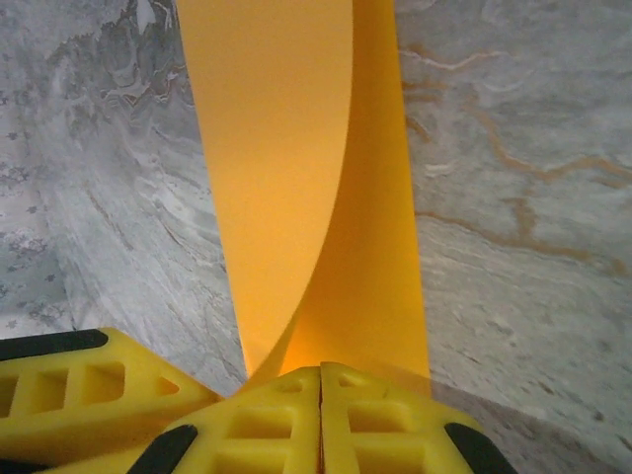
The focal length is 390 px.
I want to know how far the point at (323, 316) is from the camera. [inches]

5.0

I want to know how far the point at (259, 181) is from the camera. [inches]

5.4

I want to know how far the point at (2, 139) is from the camera. [inches]

22.9

